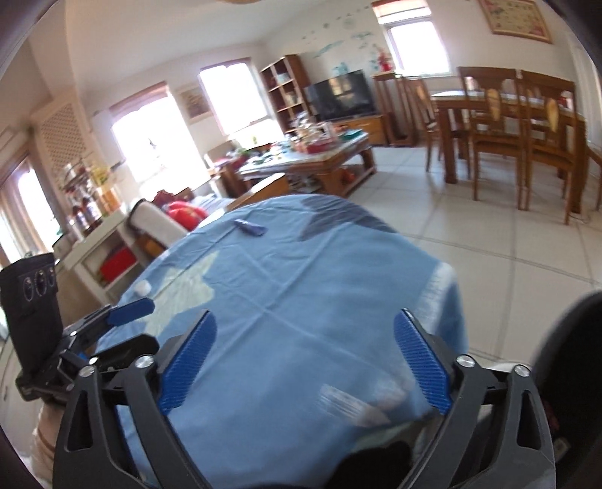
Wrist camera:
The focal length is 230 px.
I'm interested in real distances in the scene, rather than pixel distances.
> What is the direct line distance between pixel [245, 214] and pixel [319, 217]? Answer in a sentence.
They're about 22.2 cm apart.
> If I'm looking through this camera, how far away is pixel [470, 100]? Tell me briefly.
Roughly 104.9 cm from the viewpoint.
> how far between pixel [273, 340] and pixel [327, 67]
Tell me briefly.
About 469.2 cm apart.
